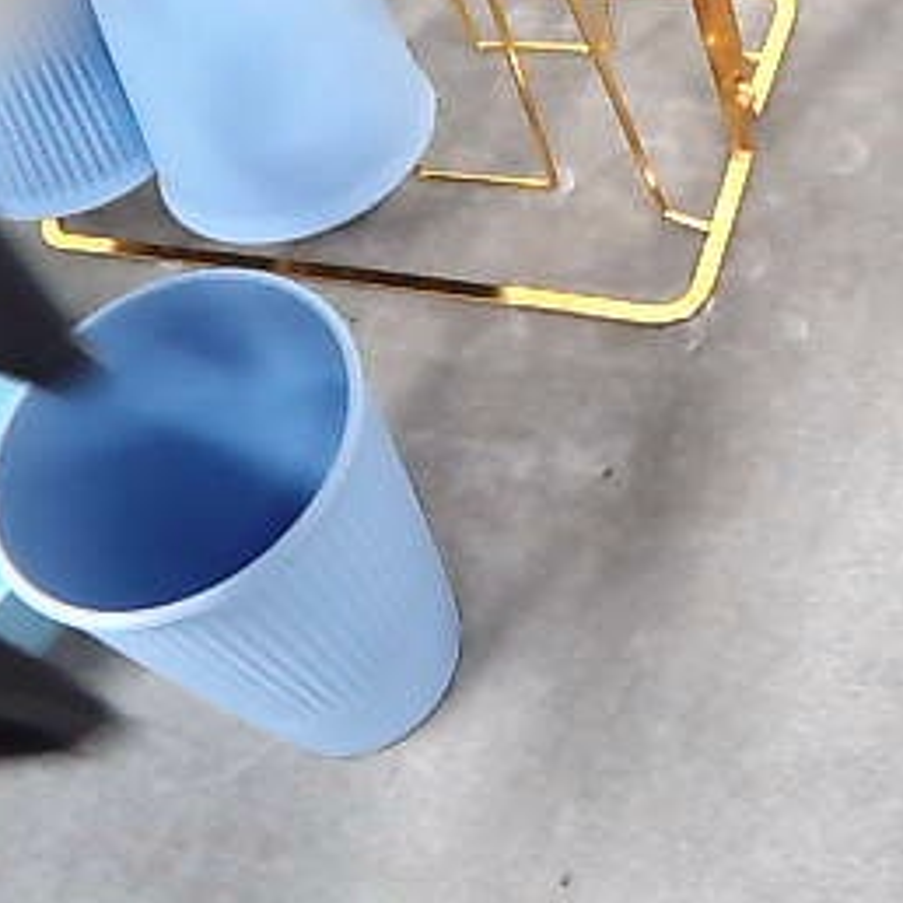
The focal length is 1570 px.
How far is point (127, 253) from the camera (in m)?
0.499
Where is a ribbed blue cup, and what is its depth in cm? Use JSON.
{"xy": [201, 505], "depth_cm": 37.0}
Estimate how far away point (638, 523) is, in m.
0.395
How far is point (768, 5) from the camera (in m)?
0.479
